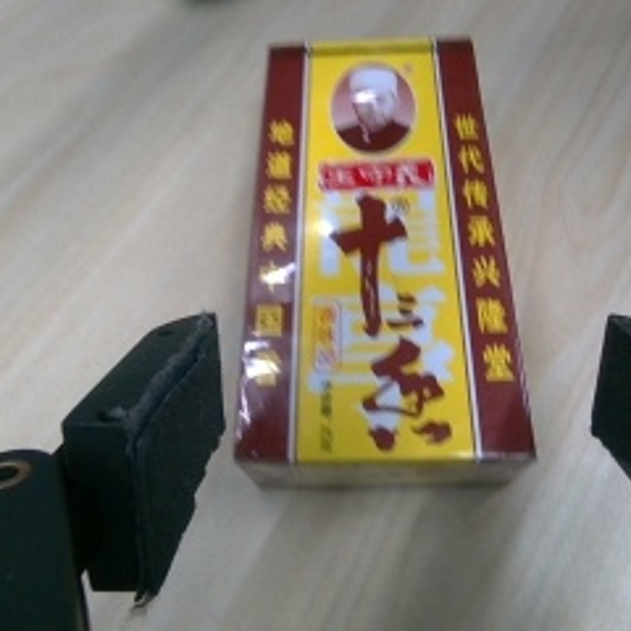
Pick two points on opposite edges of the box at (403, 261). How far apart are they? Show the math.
Physical size ≈ 5.6 cm
Edge pixels: (251, 261), (506, 261)
Apparent size = 506 − 251 = 255 px
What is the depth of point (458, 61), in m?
0.15
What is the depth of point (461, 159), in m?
0.14
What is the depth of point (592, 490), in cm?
12.8
